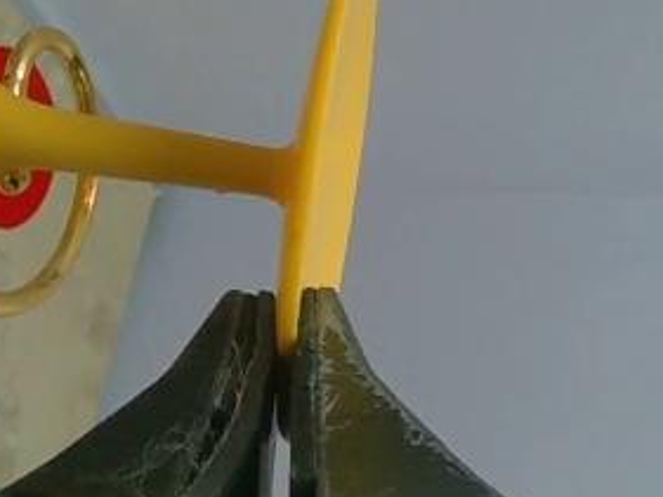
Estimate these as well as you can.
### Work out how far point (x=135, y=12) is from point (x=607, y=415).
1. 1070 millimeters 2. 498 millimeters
2.

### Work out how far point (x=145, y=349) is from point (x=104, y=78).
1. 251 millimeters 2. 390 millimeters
1.

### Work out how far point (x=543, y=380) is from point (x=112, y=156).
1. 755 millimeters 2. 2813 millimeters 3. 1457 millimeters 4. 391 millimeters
1.

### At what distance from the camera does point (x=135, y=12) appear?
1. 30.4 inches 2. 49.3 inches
1.

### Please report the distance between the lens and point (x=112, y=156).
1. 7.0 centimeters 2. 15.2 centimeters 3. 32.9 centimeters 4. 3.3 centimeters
2.

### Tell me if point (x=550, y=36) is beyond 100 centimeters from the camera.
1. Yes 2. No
2.

